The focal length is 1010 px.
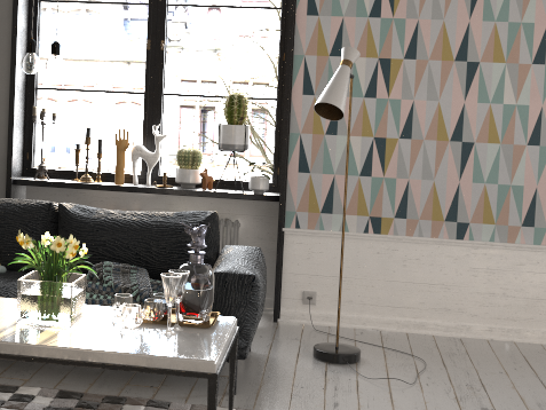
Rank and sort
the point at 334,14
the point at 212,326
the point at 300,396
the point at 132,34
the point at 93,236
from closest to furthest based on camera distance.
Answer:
the point at 212,326 → the point at 300,396 → the point at 93,236 → the point at 334,14 → the point at 132,34

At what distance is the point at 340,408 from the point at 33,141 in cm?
302

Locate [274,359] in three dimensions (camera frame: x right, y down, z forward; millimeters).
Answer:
(0, 831, 5587)

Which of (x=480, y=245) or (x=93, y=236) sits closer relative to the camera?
(x=93, y=236)

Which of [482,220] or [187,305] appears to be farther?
[482,220]

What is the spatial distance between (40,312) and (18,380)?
1149mm

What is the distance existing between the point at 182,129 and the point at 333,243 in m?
31.5

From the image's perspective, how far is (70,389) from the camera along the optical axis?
4758 millimetres

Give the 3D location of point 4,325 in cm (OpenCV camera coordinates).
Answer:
(-102, 46, 381)

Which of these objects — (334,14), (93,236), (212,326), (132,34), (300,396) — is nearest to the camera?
(212,326)

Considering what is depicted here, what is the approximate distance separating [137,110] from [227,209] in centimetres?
3138

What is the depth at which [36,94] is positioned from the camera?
6.68 meters

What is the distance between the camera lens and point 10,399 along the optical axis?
4.50 meters

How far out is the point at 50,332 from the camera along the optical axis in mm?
3755

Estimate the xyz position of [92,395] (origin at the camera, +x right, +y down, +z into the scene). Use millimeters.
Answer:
(-829, 872, 4640)

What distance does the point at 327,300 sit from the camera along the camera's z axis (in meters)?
6.47

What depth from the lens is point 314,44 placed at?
6311 mm

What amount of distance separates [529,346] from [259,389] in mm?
2045

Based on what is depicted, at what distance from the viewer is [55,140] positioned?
1492 inches

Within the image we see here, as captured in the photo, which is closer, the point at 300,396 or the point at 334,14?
the point at 300,396

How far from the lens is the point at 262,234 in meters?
6.75

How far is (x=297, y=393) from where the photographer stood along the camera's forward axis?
4988 millimetres

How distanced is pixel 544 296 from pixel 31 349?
12.3 feet
